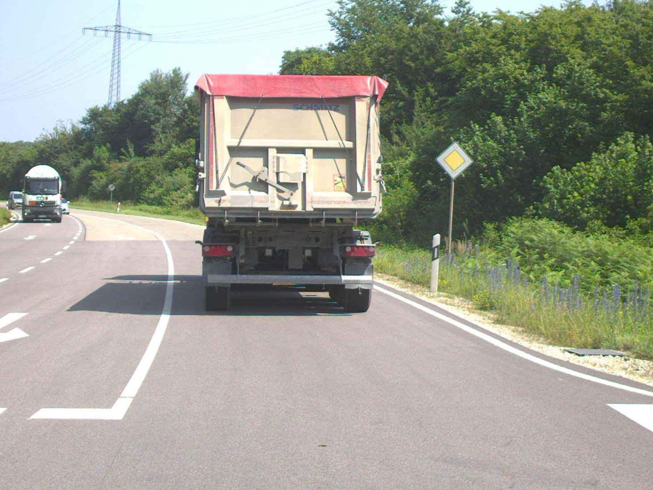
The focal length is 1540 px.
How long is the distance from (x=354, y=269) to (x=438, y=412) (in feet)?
30.8

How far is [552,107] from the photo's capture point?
165ft

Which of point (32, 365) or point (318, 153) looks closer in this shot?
point (32, 365)

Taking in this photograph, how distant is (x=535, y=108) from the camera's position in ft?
169

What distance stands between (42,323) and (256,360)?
16.7 ft

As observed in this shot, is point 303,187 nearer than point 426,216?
Yes

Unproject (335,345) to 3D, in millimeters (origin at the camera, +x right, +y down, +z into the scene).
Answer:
(98, 1137, 17466)

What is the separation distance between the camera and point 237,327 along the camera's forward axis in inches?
780

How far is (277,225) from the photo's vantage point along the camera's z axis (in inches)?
819

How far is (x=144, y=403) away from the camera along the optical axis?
40.6ft

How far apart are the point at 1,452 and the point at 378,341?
9.06m

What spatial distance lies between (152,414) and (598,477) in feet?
12.7

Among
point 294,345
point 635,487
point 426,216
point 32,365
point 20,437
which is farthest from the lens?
point 426,216

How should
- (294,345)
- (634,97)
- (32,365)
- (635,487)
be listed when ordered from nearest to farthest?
(635,487)
(32,365)
(294,345)
(634,97)

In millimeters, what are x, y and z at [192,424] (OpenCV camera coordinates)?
(-970, 1288, 11150)

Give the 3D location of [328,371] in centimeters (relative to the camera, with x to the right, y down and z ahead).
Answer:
(2, 121, 1476)

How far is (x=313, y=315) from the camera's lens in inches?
877

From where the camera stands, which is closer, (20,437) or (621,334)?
(20,437)

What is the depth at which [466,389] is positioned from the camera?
1354 cm

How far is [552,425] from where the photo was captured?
1147cm

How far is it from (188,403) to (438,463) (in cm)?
331

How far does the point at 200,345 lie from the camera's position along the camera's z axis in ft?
57.1

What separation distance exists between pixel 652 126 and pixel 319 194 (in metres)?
29.0
